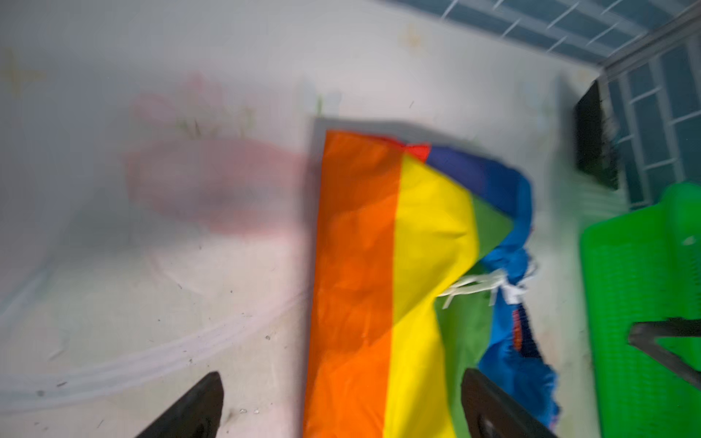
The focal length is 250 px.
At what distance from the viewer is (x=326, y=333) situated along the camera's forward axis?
0.18 m

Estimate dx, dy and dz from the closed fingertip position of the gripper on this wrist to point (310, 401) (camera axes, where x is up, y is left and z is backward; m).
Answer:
(-0.060, 0.022, -0.082)

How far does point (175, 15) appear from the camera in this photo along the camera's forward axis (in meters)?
0.19

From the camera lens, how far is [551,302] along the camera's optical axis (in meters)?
0.34

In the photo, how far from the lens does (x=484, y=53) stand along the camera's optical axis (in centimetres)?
34.1

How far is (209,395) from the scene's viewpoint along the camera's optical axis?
82 mm

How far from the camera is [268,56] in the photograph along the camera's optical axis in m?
0.21

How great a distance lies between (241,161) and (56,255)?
12.2 cm

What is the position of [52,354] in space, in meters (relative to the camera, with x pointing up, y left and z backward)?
(-0.064, 0.169, -0.142)

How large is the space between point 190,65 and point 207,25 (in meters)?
0.04

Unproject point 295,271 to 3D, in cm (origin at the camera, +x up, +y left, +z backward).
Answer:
(-2.8, 3.9, -20.3)

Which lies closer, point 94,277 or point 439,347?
point 94,277

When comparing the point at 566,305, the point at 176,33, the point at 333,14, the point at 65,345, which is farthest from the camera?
the point at 566,305

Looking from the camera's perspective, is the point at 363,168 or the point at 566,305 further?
the point at 566,305

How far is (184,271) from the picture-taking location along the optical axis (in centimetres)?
17.3

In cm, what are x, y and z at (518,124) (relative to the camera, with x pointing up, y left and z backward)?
(15.1, -25.6, -35.6)

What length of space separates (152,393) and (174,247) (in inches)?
3.49

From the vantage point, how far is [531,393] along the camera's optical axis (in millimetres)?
204

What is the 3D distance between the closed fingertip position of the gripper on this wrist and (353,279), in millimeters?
93

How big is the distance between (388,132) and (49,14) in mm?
257

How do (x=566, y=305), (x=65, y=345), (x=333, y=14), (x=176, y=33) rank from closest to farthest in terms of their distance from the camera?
1. (x=65, y=345)
2. (x=176, y=33)
3. (x=333, y=14)
4. (x=566, y=305)

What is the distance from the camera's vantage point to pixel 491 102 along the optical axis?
0.34 metres

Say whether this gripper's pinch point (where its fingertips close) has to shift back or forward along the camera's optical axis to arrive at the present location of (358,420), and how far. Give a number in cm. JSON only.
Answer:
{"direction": "forward", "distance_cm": 8.0}

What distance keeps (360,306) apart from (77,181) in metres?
0.20

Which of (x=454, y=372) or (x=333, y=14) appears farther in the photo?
(x=333, y=14)

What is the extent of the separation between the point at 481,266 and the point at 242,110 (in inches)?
9.31

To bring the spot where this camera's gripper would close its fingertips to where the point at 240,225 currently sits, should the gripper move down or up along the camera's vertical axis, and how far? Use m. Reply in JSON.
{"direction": "up", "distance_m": 0.058}
